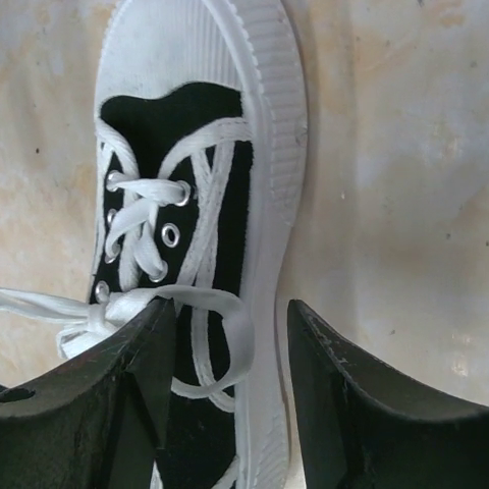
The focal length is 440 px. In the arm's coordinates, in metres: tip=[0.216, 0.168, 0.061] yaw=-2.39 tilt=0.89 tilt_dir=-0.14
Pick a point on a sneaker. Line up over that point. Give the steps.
Sneaker: at (200, 112)
Spot straight below the gripper: (235, 305)
Gap right in the picture ≈ -0.014 m
Gap up in the picture ≈ 0.064 m
Picture right, in the arm's axes = (cos(yaw), sin(yaw)) = (cos(-2.39), sin(-2.39)) = (-0.731, -0.683)
Picture up, in the arm's axes = (-sin(yaw), cos(yaw)) = (0.683, -0.731)
Move = gap right × picture right + gap up × picture up = -0.014 × (-0.731, -0.683) + 0.064 × (0.683, -0.731) = (0.054, -0.037) m
Goal = tip + move = (0.216, 0.168) + (0.054, -0.037) = (0.270, 0.131) m
Distance to move = √(0.054² + (-0.037)²) = 0.065 m
Lined up before the move (within 0.02 m)? 0.065 ≥ 0.02, so no
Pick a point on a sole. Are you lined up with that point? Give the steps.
Sole: at (254, 22)
Spot straight below the gripper: (235, 305)
Gap right in the picture ≈ -0.001 m
Gap up in the picture ≈ 0.093 m
Picture right, in the arm's axes = (cos(yaw), sin(yaw)) = (cos(-2.39), sin(-2.39)) = (-0.731, -0.683)
Picture up, in the arm's axes = (-sin(yaw), cos(yaw)) = (0.683, -0.731)
Move = gap right × picture right + gap up × picture up = -0.001 × (-0.731, -0.683) + 0.093 × (0.683, -0.731) = (0.064, -0.067) m
Goal = tip + move = (0.216, 0.168) + (0.064, -0.067) = (0.280, 0.101) m
Distance to move = √(0.064² + (-0.067)²) = 0.093 m
Lined up (within 0.02 m)? 0.093 ≥ 0.02, so no
